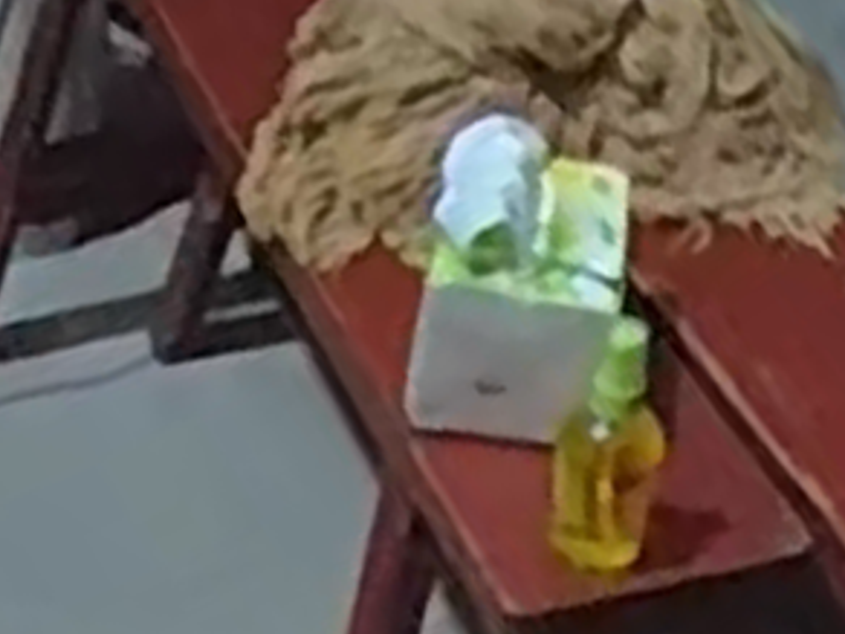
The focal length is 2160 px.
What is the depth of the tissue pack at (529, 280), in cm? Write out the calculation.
Edge pixels: (523, 119), (472, 436)
Real span: about 15.8 cm
Span in the image = sqrt((523 - 472)^2 + (436 - 119)^2) = 321 px
Distance from the camera = focal length * real span / span in the image = 2160 * 15.8 / 321 = 106.3 cm
